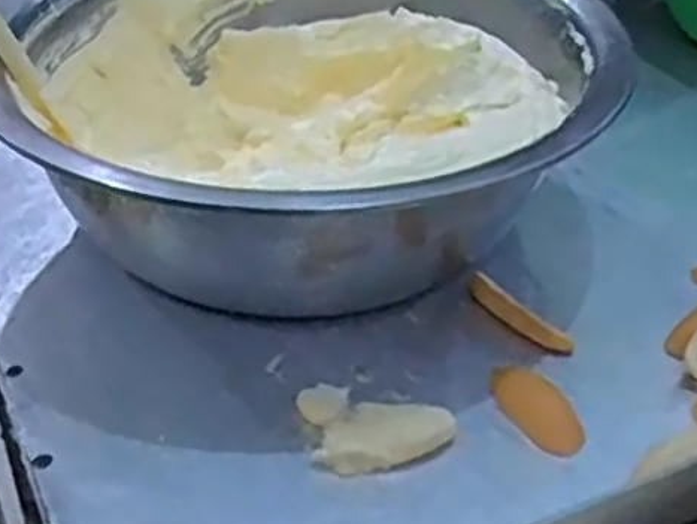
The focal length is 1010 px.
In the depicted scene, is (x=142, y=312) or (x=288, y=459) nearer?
(x=288, y=459)

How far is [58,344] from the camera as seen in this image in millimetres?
693

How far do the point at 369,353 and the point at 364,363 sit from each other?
1.1 centimetres

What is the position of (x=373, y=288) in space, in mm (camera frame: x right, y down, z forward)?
(17, 18, 699)

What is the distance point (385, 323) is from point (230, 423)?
0.471ft

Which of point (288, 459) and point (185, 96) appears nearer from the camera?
point (288, 459)

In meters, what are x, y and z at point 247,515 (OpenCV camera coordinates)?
(-0.058, 0.144, 0.577)

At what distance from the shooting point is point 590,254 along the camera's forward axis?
0.782 m

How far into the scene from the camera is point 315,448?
61.7cm

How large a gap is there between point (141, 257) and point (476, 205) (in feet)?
0.816

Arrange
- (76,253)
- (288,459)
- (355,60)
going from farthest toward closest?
(355,60)
(76,253)
(288,459)

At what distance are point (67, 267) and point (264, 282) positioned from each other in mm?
170

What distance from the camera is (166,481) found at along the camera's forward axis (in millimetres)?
598

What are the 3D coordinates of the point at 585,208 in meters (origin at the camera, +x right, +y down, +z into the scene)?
(0.189, -0.043, 0.817)

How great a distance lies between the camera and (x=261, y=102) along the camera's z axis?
0.919 m

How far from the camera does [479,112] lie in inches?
27.92

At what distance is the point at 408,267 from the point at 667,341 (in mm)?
184

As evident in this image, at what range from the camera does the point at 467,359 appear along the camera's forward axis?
687 millimetres

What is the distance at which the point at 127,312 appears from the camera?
0.724m

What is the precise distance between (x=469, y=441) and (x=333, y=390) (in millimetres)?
92

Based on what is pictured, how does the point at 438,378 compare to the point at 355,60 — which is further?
the point at 355,60

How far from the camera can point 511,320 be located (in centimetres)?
70.6

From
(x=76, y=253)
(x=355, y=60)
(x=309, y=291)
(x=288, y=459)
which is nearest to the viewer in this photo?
(x=288, y=459)
